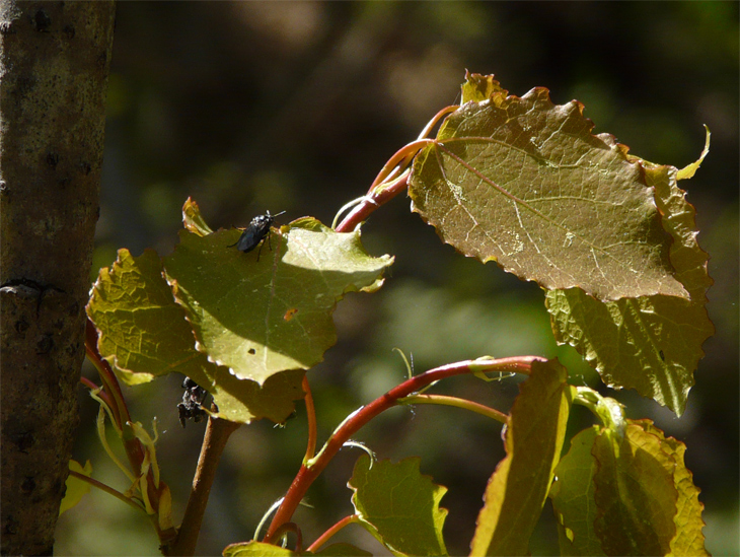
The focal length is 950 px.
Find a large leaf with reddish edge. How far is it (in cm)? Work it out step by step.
Pixel: (542, 196)
Endpoints: (437, 135), (686, 293)
Size in the image = √((686 - 437)² + (293 - 135)²) = 295 px
True size ≈ 4.6 cm
Depth = focal length · true size / size in the image = 950 · 4.6 / 295 = 14.8 cm
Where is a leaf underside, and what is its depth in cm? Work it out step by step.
Pixel: (525, 462)
Endpoints: (497, 553), (558, 362)
Size in the image = √((558 - 497)² + (553 - 362)²) = 201 px
True size ≈ 2.8 cm
Depth = focal length · true size / size in the image = 950 · 2.8 / 201 = 13.2 cm
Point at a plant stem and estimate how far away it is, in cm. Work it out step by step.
Pixel: (374, 411)
Endpoints: (265, 537), (536, 356)
Size in the image = √((536 - 265)² + (537 - 356)²) = 326 px
True size ≈ 5.6 cm
Depth = focal length · true size / size in the image = 950 · 5.6 / 326 = 16.3 cm
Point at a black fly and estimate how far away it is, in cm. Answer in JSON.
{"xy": [255, 233], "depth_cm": 14.8}
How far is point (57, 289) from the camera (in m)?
0.153
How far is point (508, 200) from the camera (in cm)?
15.1
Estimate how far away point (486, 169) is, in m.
0.154
